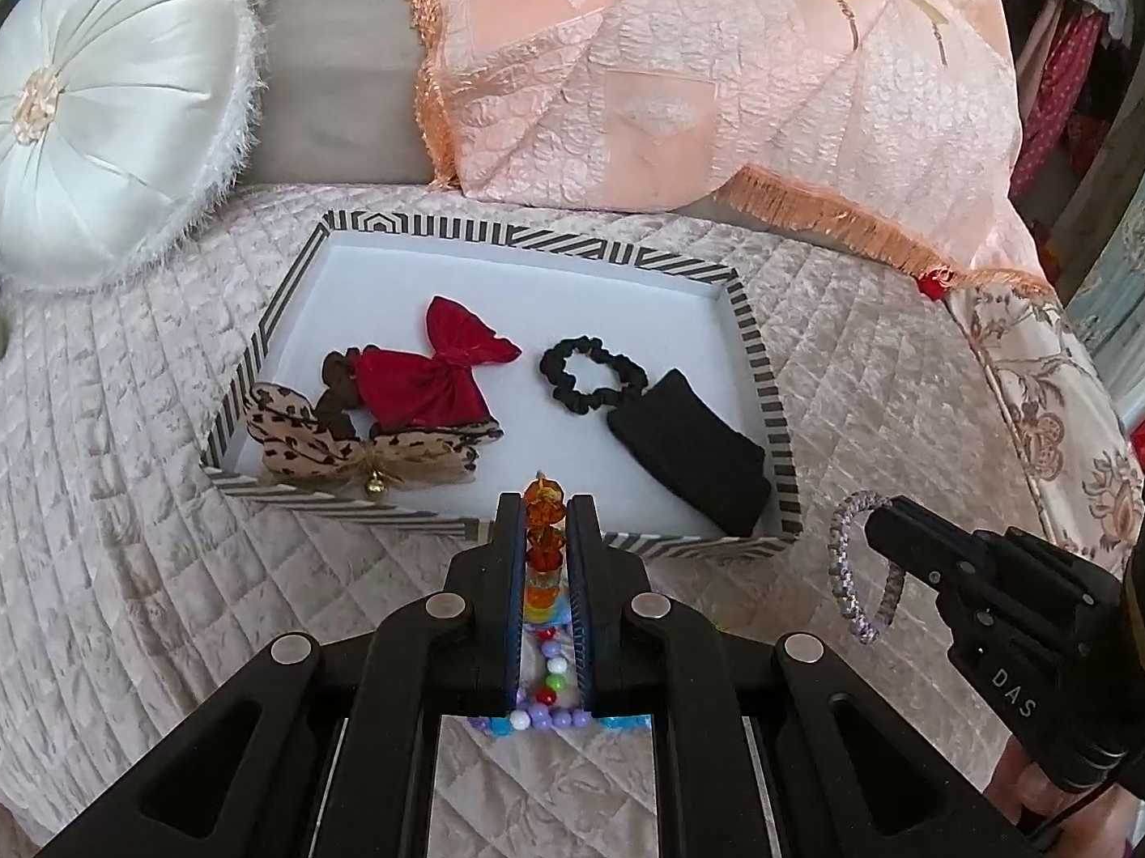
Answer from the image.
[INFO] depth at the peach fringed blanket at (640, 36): 0.353 metres
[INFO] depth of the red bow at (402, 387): 0.269 metres
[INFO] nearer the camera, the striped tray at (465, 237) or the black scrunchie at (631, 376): The black scrunchie
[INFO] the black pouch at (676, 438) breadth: 0.050 metres
